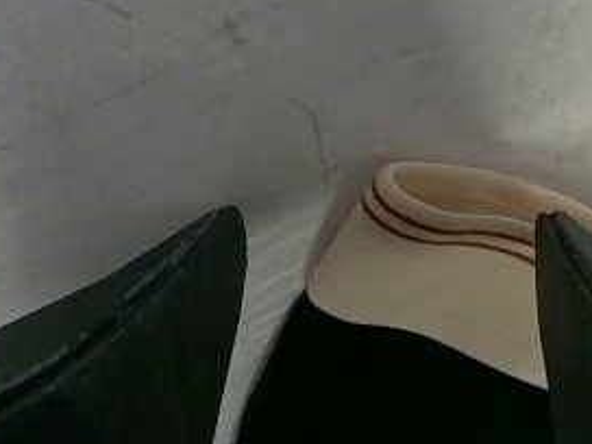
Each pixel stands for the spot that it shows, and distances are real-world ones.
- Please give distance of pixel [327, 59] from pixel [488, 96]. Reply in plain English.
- Looks like 3.3 cm.
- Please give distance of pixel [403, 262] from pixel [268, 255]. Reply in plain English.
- Looks like 2.5 cm.
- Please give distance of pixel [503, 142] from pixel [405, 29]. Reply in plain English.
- Looks like 3.4 cm.
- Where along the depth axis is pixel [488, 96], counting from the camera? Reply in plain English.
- I'd say 15.5 cm.
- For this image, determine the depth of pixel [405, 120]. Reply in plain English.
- It's about 15.3 cm away.
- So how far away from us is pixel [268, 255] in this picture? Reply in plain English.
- Around 16.3 cm.
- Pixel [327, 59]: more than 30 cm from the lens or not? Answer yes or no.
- No.
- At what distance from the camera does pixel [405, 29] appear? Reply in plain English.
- Depth: 14.3 cm.
